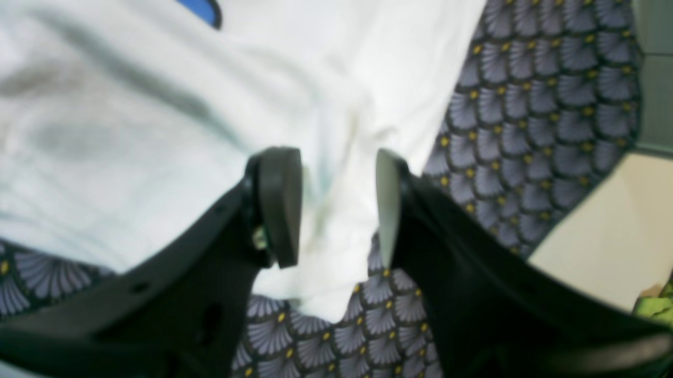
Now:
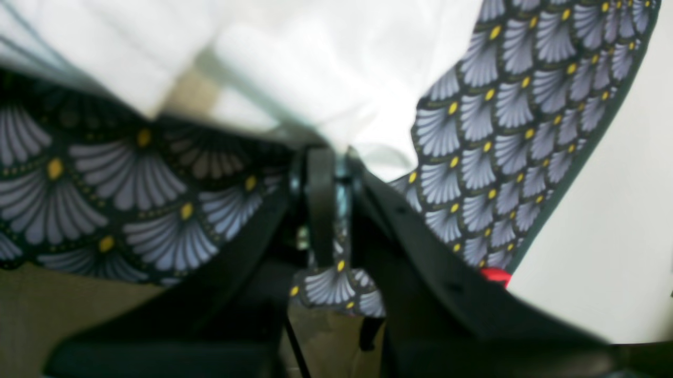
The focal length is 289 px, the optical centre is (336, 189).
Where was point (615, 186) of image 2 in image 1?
out of view
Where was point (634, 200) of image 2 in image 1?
out of view
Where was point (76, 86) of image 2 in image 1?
out of view
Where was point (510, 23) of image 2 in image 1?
[344, 361]
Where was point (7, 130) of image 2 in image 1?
out of view
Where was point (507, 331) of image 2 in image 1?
on the gripper
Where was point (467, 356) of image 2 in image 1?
on the gripper
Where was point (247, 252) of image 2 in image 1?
on the gripper
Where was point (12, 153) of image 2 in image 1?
out of view
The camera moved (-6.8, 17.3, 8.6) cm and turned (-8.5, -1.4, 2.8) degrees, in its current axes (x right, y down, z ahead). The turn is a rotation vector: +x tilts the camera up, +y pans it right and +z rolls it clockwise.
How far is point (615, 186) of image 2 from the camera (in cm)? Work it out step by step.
In image 1: out of view, so can't triangulate
Depth by eye ≈ 24.1 cm
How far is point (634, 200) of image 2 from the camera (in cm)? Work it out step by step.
In image 1: out of view, so can't triangulate
Depth by eye ≈ 26.8 cm
